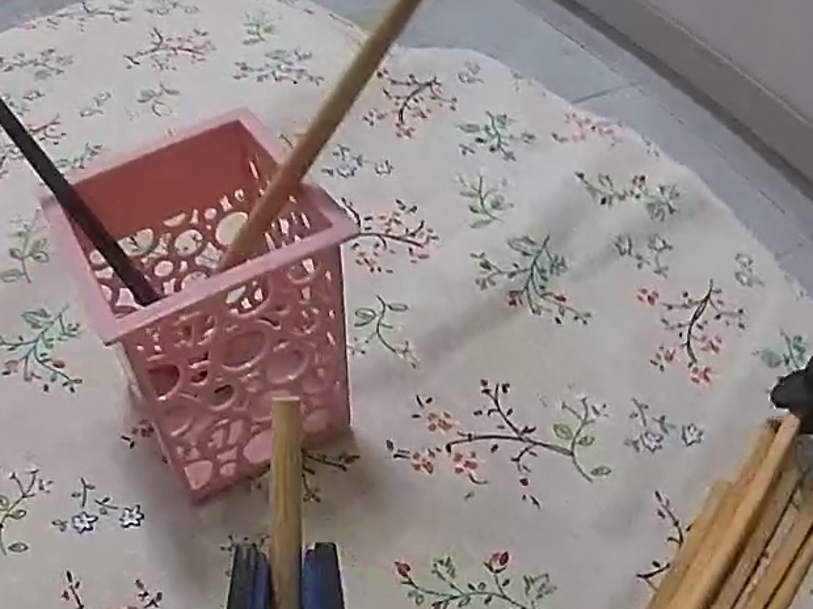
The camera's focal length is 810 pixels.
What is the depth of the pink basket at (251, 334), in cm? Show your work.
Physical size ≈ 7.2 cm
Edge pixels: (123, 347), (356, 227)
Apparent size = √((356 - 123)² + (347 - 227)²) = 262 px
Depth = focal length · physical size / apparent size = 810 · 7.2 / 262 = 22.3 cm
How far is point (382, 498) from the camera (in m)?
0.287
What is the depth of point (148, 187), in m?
0.265
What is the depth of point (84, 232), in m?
0.252
